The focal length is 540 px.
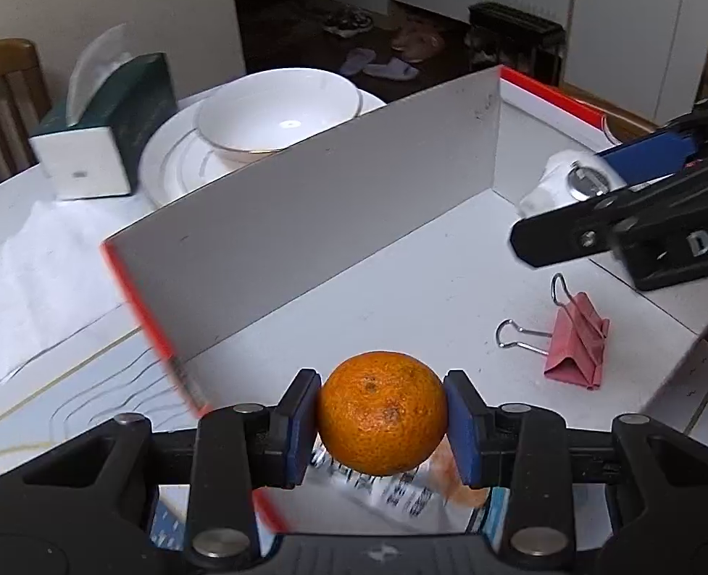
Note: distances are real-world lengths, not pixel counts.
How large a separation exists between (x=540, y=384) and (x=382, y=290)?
11.8cm

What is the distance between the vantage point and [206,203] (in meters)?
0.27

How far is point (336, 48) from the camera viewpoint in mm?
2369

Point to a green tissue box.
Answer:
(111, 126)

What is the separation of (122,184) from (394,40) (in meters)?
2.19

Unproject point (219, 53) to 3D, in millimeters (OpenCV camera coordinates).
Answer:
(-337, -572, 1224)

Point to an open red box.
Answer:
(155, 306)

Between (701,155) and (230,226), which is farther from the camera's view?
(230,226)

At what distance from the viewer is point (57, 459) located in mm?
79

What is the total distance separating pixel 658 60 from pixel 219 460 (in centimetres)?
192.1

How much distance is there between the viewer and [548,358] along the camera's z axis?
295 mm

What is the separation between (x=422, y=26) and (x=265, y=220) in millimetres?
2382

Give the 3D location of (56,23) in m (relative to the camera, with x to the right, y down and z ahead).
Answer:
(-0.634, -0.538, 0.915)

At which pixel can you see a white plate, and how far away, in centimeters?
[169,161], 39.7 centimeters

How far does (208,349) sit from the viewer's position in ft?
1.06

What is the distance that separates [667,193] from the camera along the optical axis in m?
0.13

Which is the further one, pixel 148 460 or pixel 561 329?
pixel 561 329

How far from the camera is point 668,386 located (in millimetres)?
282

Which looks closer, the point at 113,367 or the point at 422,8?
the point at 113,367

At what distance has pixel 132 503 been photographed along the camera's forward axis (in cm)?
7.5

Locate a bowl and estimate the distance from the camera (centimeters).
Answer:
(271, 118), 38.5 centimeters
